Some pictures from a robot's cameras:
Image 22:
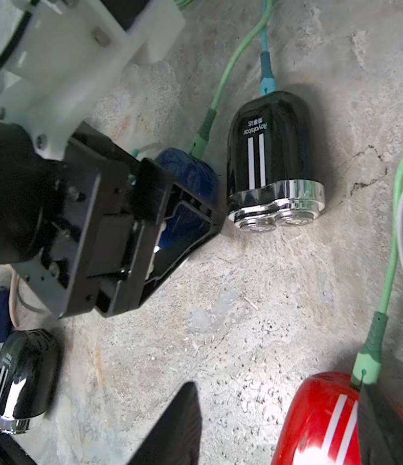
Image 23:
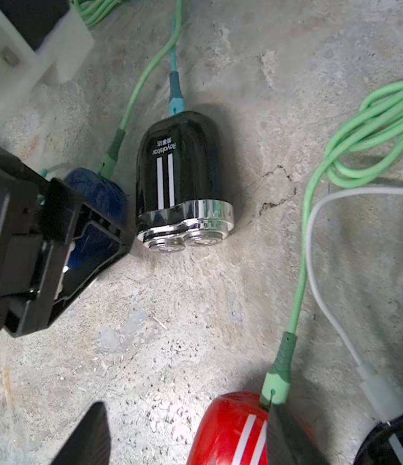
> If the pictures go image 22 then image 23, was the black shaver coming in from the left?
no
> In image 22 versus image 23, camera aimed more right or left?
left
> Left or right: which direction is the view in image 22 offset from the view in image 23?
left
